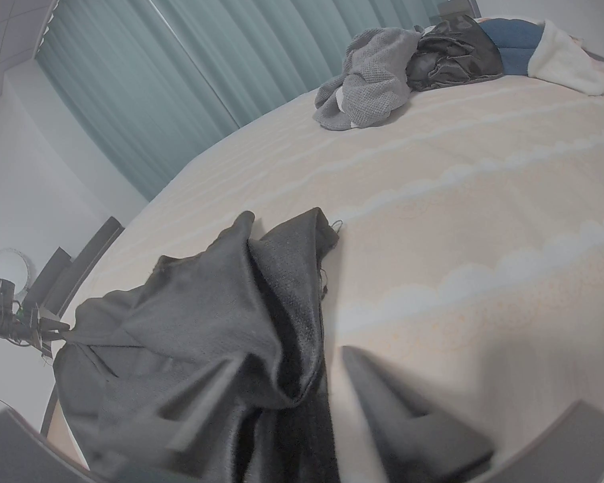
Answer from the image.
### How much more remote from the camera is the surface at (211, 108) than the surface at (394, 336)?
About 49.3 in

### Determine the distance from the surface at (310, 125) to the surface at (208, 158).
About 23.3 in

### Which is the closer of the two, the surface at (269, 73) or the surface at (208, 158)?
The surface at (208, 158)

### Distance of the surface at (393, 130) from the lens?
About 8.2 in

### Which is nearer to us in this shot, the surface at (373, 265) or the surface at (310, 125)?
The surface at (373, 265)

